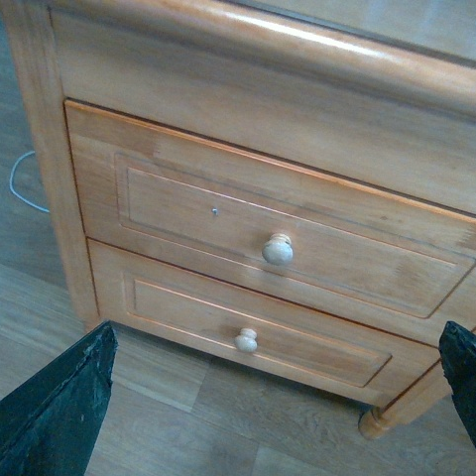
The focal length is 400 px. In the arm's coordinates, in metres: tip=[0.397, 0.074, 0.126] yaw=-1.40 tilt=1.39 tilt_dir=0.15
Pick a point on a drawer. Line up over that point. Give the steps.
Drawer: at (187, 213)
Spot straight below the gripper: below the image
Offset right in the image: about -0.036 m
Offset up in the image: about 0.211 m
Image right, in the arm's axes = (cos(yaw), sin(yaw)) = (cos(-1.40), sin(-1.40)) = (0.170, -0.985)
Image up, in the arm's axes = (-sin(yaw), cos(yaw)) = (0.985, 0.170)
Move = offset right * image right + offset up * image up = -0.036 * (0.170, -0.985) + 0.211 * (0.985, 0.170) = (0.202, 0.071) m
Target = tip + move = (0.397, 0.074) + (0.202, 0.071) = (0.599, 0.145) m
Distance to move = sqrt(0.202^2 + 0.071^2) = 0.214 m
Lined up before the move (within 0.02 m)? 0.214 >= 0.02, so no
